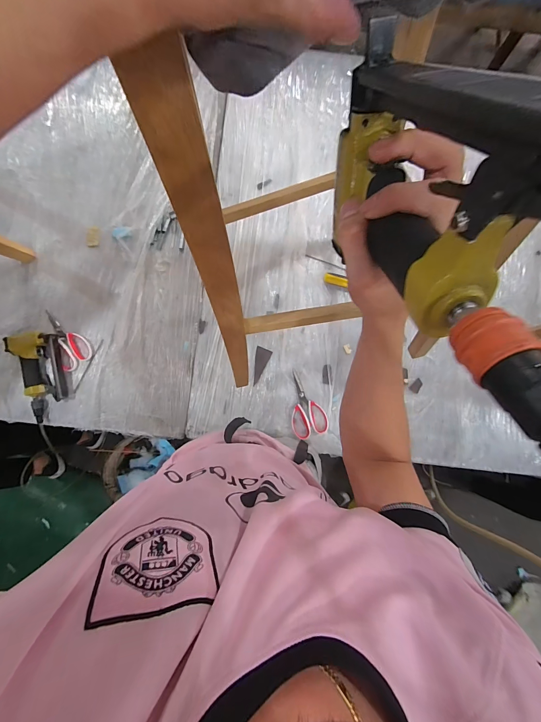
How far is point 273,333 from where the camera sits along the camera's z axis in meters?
0.835

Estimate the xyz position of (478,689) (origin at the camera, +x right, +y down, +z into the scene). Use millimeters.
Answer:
(122, 193, 177)

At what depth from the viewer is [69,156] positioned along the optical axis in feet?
2.939

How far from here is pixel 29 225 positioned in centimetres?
86.8

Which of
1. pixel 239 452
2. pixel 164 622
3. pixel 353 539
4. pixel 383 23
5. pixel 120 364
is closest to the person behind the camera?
pixel 164 622

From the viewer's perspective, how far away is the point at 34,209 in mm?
876

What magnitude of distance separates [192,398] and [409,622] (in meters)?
0.706

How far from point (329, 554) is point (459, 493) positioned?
70.52 inches

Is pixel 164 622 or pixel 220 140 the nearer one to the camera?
pixel 164 622

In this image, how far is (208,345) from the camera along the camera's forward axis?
83.7 centimetres

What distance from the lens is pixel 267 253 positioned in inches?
33.76

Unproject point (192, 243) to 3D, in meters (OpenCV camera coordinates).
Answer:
(-0.085, -0.127, 0.328)

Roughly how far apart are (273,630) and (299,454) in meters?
0.437

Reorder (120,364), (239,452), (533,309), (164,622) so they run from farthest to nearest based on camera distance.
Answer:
(533,309)
(120,364)
(239,452)
(164,622)

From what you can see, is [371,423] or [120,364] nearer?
[371,423]

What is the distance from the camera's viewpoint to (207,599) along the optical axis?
0.172 m

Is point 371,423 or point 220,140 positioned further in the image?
point 220,140

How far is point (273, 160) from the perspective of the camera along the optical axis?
88.4 cm

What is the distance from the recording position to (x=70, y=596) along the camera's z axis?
0.530 ft

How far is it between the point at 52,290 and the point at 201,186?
0.793 metres

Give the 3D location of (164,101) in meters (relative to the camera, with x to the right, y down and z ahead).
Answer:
(-0.077, -0.187, 0.218)

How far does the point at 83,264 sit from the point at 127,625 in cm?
93.2

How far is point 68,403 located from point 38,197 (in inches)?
24.08
